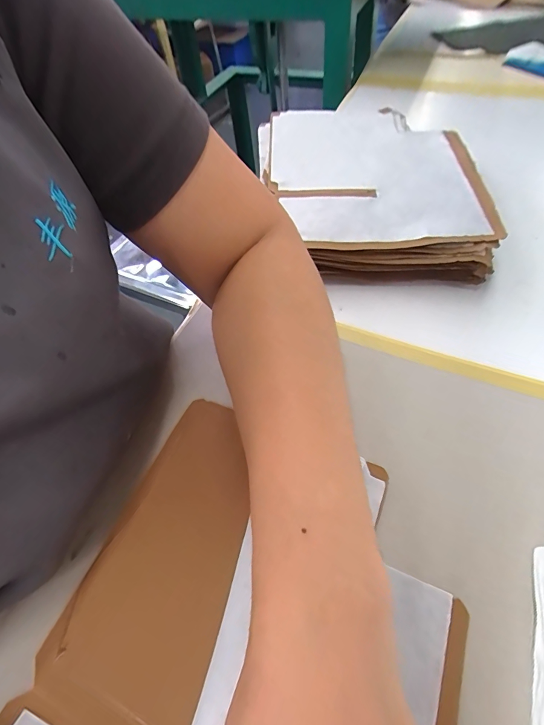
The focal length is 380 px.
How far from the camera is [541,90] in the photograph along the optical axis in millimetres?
515

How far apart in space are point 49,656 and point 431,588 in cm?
19.7

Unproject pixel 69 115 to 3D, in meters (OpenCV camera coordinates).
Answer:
(-0.089, -0.109, 0.165)

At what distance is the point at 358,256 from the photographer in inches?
12.21

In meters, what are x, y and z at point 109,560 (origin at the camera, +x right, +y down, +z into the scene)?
(-0.092, 0.112, 0.212)

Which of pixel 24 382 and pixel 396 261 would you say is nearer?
pixel 24 382

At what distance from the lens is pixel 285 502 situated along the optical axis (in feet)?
0.47

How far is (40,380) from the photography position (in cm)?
15.9

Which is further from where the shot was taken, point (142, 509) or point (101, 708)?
point (142, 509)

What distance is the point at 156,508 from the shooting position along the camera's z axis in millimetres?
224

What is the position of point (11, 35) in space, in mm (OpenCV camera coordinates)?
(-102, -128, 147)

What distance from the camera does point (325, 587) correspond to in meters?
0.12

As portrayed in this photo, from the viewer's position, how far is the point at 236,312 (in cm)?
20.9

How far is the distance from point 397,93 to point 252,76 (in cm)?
50.0

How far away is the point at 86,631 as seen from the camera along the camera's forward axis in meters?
0.19

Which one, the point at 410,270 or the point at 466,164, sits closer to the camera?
the point at 410,270

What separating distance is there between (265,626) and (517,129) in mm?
552

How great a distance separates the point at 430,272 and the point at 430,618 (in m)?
0.25

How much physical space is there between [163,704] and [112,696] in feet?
0.08

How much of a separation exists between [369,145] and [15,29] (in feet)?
1.14

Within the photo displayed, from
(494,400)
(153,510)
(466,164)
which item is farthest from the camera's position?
(466,164)

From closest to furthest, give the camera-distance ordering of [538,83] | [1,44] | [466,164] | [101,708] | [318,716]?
[318,716] → [1,44] → [101,708] → [466,164] → [538,83]

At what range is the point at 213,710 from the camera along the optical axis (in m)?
0.15
